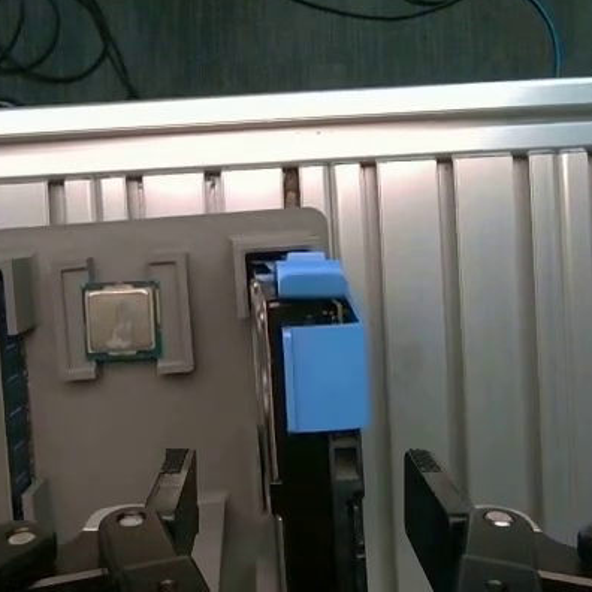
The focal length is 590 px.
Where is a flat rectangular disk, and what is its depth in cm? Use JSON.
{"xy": [320, 370], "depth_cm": 14.3}
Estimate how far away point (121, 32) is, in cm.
112.0
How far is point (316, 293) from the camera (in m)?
0.141
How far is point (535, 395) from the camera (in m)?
0.308
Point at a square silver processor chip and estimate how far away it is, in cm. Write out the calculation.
Pixel: (121, 320)
Opposite edges: (120, 283), (124, 359)
Apparent size = √((124 − 120)² + (359 − 283)²) = 76 px
Actual size ≈ 3.7 cm
Distance from the camera = focal length × actual size / apparent size = 590 × 3.7 / 76 = 28.7 cm
